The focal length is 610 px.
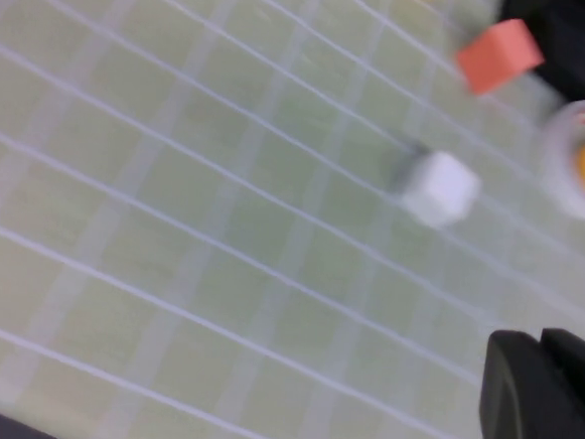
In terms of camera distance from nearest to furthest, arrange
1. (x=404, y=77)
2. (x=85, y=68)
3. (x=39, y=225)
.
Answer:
1. (x=39, y=225)
2. (x=85, y=68)
3. (x=404, y=77)

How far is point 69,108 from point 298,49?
15.2 cm

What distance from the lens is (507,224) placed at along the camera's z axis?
0.433 metres

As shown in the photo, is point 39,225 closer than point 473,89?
Yes

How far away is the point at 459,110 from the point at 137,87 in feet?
0.776

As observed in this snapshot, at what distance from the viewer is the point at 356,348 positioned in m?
0.345

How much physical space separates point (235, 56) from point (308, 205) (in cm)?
10.1

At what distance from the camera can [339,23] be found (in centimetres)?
41.9

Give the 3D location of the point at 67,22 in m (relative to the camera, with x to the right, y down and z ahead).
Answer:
(-0.119, -0.105, 0.328)

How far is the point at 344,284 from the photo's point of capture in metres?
0.355

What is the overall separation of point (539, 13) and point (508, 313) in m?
0.232

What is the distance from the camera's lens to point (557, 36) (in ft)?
1.532

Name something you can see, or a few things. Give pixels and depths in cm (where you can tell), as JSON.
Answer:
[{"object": "green checked tablecloth", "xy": [200, 234], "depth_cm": 32.2}, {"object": "white cube", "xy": [439, 186], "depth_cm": 37.4}, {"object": "white ring", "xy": [567, 159]}, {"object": "orange cube", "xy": [498, 55], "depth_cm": 43.5}]

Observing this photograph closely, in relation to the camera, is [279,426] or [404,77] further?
[404,77]

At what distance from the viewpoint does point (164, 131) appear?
33.1 cm

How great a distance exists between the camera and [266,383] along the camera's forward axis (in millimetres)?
314

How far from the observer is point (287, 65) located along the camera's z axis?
386mm

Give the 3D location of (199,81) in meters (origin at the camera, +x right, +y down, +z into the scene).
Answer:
(-0.053, -0.080, 0.352)
